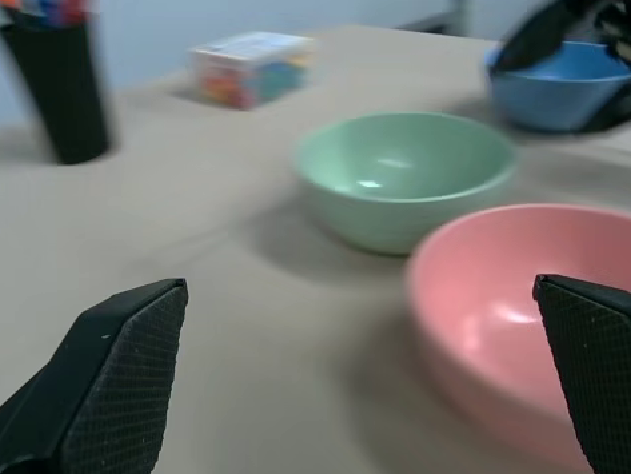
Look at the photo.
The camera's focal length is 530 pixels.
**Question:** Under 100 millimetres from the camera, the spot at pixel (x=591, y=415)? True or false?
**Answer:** True.

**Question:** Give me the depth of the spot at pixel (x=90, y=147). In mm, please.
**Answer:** Approx. 489 millimetres.

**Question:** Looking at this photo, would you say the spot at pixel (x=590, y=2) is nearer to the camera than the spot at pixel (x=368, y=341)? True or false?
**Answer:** False.

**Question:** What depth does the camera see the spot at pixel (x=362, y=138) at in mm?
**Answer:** Approx. 393 millimetres.

